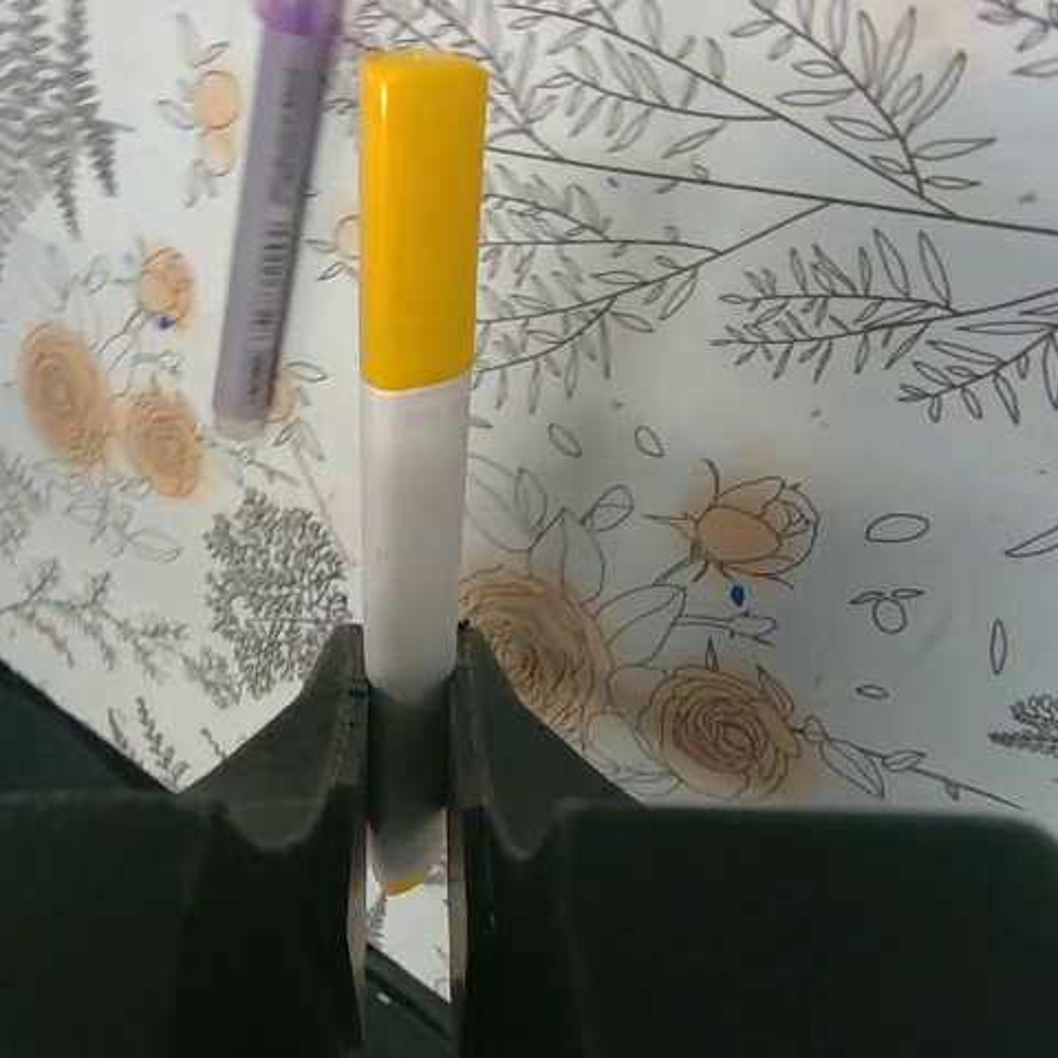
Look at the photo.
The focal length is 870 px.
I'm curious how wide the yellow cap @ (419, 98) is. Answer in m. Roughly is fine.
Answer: About 0.01 m
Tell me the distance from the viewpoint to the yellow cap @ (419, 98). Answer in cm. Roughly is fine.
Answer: About 8 cm
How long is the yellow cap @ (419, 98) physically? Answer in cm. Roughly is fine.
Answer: About 3 cm
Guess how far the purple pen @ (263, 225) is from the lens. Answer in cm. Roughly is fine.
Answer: About 17 cm
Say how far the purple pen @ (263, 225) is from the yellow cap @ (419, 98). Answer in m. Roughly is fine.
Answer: About 0.10 m
